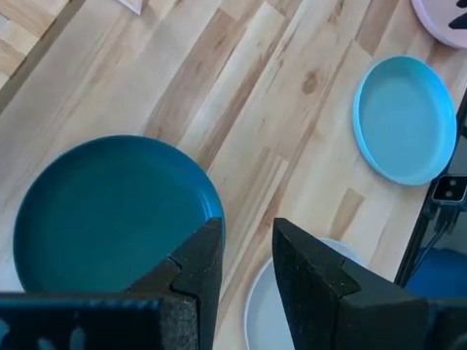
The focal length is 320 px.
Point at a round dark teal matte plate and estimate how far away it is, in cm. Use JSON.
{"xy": [118, 202], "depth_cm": 32.8}
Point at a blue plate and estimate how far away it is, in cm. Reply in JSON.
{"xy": [403, 107], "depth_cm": 47.0}
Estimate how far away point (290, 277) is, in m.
0.084
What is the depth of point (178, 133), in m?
0.361
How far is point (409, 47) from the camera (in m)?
0.485
